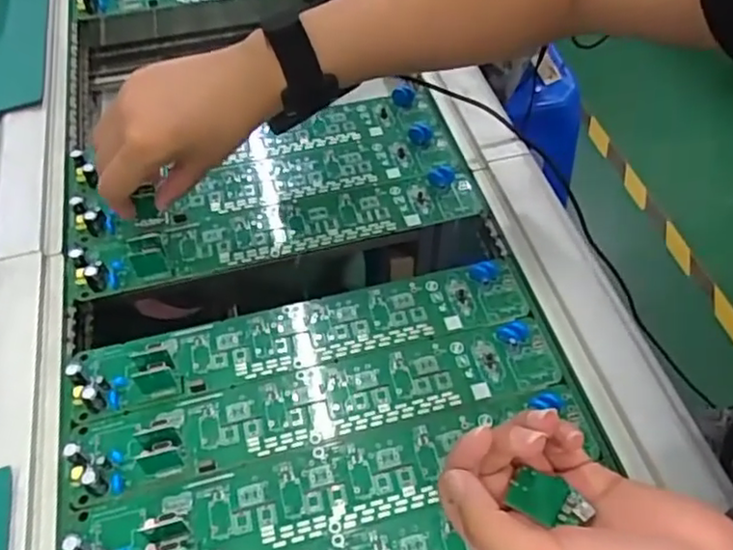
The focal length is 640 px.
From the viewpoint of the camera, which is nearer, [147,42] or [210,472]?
[210,472]

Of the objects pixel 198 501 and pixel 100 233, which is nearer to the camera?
pixel 198 501

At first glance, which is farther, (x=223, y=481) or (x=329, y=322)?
(x=329, y=322)

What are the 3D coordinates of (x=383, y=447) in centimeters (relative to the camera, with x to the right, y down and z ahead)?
(1.0, 9.7, 36.1)

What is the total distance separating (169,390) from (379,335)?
13.1 cm

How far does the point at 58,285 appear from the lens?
436 millimetres

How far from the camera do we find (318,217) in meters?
0.471

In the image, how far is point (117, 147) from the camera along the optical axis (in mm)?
381

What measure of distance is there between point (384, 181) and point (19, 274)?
0.852 ft

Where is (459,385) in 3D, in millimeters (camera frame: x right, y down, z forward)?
(56, 66, 384)

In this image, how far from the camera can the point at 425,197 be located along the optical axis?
1.573 ft

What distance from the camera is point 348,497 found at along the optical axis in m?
0.345

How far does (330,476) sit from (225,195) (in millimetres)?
233

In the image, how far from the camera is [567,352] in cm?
39.6

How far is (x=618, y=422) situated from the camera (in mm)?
365

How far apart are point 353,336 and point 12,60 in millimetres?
478

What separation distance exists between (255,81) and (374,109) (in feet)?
0.572

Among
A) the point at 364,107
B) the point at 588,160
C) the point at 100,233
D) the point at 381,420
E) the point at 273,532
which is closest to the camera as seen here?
the point at 273,532

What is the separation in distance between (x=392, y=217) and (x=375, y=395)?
14.3cm

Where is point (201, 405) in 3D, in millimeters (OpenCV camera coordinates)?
(-96, 76, 379)

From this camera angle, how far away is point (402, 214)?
471 millimetres

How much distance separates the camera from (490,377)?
1.263ft

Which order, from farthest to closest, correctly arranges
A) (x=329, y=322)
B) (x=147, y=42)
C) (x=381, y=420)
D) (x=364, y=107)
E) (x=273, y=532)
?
(x=147, y=42) → (x=364, y=107) → (x=329, y=322) → (x=381, y=420) → (x=273, y=532)
